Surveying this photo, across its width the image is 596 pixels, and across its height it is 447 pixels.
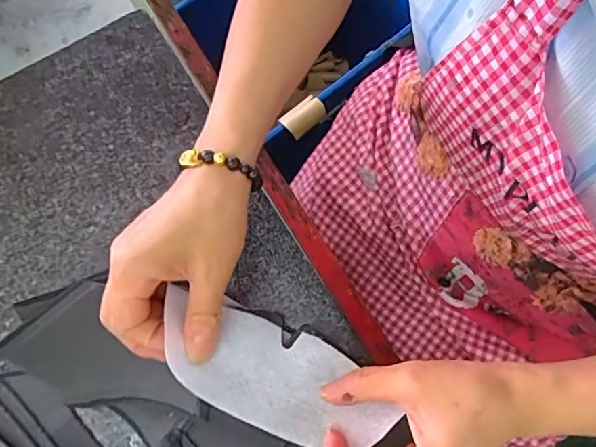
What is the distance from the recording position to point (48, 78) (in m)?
0.405

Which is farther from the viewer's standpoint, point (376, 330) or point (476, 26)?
point (376, 330)

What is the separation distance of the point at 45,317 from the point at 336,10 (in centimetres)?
28.9

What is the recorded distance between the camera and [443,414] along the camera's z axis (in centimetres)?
26.8

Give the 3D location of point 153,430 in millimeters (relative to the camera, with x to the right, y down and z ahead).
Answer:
(-91, 132, 329)

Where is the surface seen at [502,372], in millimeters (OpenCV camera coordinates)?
(120, 87, 285)

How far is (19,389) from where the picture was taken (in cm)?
34.5

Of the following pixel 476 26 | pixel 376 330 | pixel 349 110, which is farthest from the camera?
pixel 349 110

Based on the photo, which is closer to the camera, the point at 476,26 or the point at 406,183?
the point at 476,26

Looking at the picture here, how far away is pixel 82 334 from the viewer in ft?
1.099

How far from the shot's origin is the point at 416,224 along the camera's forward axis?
1.403 feet

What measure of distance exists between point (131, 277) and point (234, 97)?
4.88 inches

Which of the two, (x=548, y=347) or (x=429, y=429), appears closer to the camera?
(x=429, y=429)

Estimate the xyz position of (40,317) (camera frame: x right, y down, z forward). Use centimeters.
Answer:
(-16.3, 6.0, 33.5)

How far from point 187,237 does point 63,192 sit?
149 millimetres

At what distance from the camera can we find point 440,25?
27.5 cm

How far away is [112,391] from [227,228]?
0.135 m

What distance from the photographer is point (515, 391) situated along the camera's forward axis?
278mm

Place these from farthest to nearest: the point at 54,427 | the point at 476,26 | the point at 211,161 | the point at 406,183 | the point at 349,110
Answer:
1. the point at 349,110
2. the point at 406,183
3. the point at 54,427
4. the point at 211,161
5. the point at 476,26

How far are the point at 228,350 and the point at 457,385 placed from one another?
0.139m

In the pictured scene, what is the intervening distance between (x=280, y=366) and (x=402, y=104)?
0.807 ft

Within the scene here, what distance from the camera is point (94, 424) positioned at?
0.340 meters

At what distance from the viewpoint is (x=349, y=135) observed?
49.6 cm
